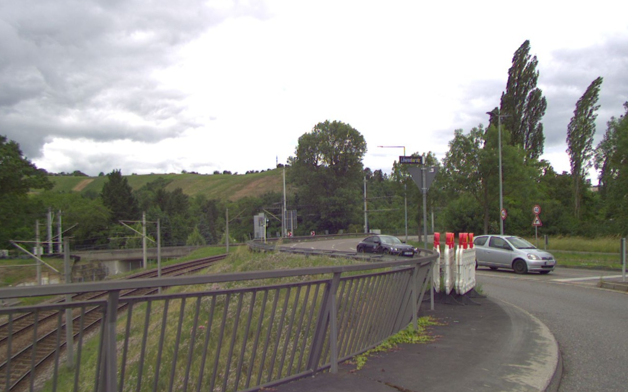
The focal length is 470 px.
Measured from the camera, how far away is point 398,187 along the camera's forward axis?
1910 inches

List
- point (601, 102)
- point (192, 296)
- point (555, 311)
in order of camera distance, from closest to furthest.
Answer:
1. point (555, 311)
2. point (192, 296)
3. point (601, 102)

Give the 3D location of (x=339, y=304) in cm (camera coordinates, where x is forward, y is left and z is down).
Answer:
(1137, -60, 253)

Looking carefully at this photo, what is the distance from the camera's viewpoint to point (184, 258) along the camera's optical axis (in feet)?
189

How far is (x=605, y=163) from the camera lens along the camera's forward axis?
99.4 ft

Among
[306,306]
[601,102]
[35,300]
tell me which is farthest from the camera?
[601,102]

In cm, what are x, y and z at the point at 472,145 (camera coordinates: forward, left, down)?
(3904, -1263, -384)

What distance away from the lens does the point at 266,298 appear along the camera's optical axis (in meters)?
14.6

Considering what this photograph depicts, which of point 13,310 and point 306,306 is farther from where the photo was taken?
point 13,310

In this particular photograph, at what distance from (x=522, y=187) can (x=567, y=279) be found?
25.7 m

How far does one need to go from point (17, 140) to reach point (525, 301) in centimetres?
8660

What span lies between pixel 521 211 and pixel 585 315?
4668 cm

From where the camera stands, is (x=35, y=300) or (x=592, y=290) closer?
(x=592, y=290)

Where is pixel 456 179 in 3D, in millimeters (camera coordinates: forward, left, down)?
(38027, -11089, -1228)

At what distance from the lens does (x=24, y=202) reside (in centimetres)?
7593

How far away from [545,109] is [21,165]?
82927mm

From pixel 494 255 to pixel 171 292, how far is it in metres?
20.7

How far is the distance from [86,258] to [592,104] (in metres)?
65.8

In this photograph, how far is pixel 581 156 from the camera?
181 ft

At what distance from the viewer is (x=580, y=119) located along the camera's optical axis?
56.0 metres

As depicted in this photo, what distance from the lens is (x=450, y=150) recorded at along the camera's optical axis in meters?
39.6

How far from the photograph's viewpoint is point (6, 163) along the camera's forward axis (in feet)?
227

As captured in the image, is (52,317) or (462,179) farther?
(462,179)
